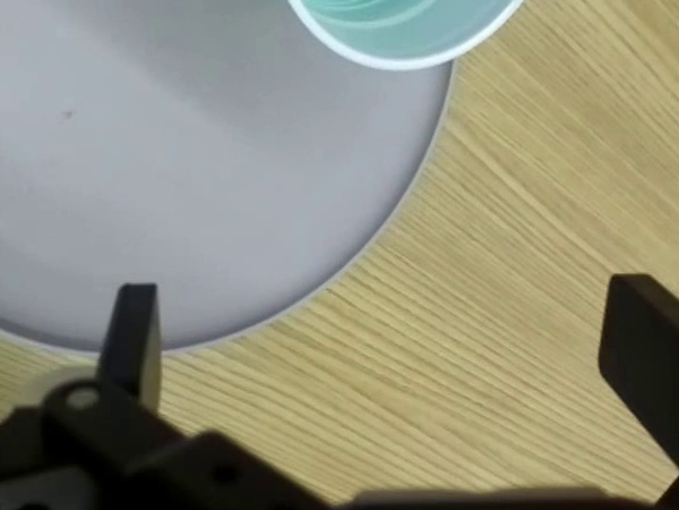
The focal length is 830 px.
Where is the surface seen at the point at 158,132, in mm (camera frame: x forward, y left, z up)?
(342, 76, 52)

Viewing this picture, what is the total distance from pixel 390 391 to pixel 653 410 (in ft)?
1.044

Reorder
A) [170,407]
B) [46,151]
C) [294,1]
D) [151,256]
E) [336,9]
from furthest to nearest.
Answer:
[170,407]
[151,256]
[46,151]
[336,9]
[294,1]

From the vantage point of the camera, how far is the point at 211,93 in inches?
13.56

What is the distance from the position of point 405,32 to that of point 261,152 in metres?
0.119

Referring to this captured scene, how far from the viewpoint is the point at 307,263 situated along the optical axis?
1.296 feet

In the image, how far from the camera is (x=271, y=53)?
0.349 meters

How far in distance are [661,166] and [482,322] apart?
126mm

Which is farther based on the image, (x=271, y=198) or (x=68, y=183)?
(x=271, y=198)

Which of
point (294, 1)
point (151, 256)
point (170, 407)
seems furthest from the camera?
point (170, 407)

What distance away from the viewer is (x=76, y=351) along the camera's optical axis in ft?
1.196

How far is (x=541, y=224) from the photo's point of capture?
455 millimetres

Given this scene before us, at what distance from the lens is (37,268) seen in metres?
0.343

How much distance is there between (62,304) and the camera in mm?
355

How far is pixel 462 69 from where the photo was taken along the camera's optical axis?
39.3 cm

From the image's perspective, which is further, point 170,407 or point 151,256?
point 170,407

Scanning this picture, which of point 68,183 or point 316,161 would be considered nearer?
point 68,183

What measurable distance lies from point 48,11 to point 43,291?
12.0 centimetres

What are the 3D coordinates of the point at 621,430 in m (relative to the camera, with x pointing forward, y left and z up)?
(0.561, -0.176, -0.111)

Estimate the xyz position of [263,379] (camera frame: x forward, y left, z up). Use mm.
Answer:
(426, 40, -63)

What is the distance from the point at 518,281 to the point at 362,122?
144 millimetres

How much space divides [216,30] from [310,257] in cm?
11.7

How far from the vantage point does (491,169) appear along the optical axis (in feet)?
1.398
